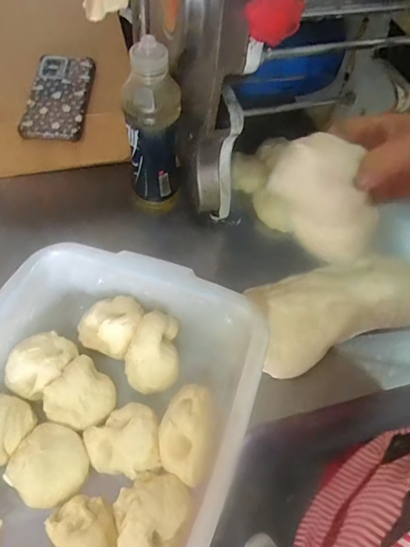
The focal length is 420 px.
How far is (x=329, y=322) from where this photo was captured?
0.474 m

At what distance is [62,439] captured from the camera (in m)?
0.405

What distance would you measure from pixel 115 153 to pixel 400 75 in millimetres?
364

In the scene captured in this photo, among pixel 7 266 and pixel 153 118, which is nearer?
pixel 153 118

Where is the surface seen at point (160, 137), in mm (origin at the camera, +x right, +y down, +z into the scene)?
(-53, -164, 506)

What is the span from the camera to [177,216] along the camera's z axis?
0.620 m

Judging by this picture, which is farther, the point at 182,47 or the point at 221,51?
the point at 182,47

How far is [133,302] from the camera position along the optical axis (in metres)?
0.467

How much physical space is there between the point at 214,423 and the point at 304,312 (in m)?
0.159

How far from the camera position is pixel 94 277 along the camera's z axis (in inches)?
18.48

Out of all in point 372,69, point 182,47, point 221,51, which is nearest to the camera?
point 221,51

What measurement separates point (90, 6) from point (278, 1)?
0.520 feet

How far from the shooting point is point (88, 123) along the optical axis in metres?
0.567

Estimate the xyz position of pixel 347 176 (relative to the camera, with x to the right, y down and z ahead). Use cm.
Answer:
(10.0, -6.8, 29.3)

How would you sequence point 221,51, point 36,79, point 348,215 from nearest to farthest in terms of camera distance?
point 348,215
point 221,51
point 36,79

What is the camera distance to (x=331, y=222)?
32.2 centimetres

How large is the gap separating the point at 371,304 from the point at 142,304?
261 millimetres

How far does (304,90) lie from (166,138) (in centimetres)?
22.8

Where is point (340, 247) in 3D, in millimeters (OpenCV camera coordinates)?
(110, -21, 341)

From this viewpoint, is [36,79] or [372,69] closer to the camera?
[372,69]

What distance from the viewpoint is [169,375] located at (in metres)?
0.442

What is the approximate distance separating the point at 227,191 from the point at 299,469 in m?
0.863

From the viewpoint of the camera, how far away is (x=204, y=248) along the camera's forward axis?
61.2 cm
